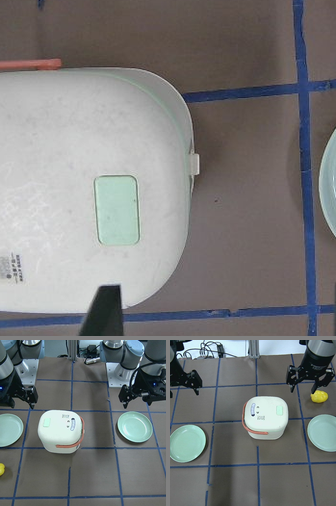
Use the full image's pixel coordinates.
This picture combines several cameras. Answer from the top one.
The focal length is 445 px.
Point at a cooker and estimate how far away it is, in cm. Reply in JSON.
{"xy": [43, 188], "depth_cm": 27.2}
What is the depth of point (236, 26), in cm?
42.3
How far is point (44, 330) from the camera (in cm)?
50.9
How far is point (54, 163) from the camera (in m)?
0.269
